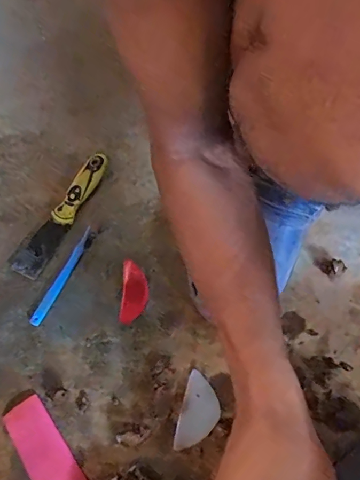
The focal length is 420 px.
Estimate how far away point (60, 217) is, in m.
0.538
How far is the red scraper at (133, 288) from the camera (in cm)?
50.4
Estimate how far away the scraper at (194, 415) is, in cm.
44.4
